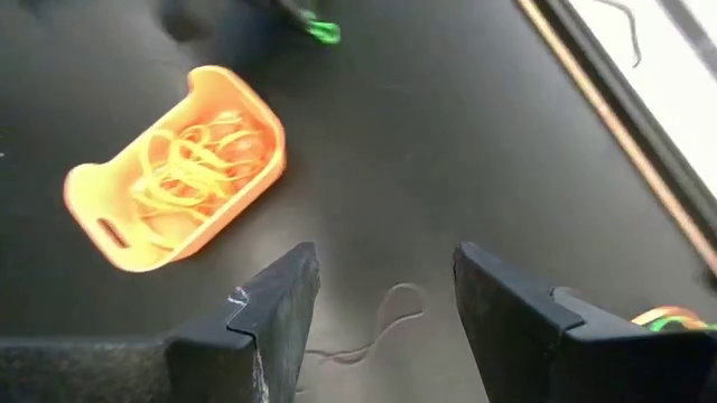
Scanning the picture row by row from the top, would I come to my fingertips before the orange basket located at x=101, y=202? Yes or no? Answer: No.
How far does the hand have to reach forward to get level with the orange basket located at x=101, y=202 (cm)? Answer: Approximately 17.5 centimeters.
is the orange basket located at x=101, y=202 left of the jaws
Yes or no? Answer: Yes.
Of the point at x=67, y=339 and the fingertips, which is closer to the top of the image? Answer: The fingertips.
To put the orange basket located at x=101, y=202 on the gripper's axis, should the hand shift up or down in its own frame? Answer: Down.
